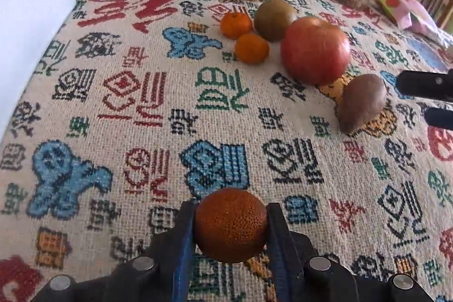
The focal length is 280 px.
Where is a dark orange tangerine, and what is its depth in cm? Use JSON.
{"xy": [230, 230], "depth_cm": 9.3}
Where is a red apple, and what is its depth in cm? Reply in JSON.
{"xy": [314, 56], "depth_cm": 22.4}
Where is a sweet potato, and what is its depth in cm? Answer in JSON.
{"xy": [361, 100], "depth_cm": 21.3}
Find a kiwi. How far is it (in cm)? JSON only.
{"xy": [275, 19], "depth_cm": 27.0}
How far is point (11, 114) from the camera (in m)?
0.171
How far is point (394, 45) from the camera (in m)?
0.384
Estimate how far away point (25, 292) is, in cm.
10.4
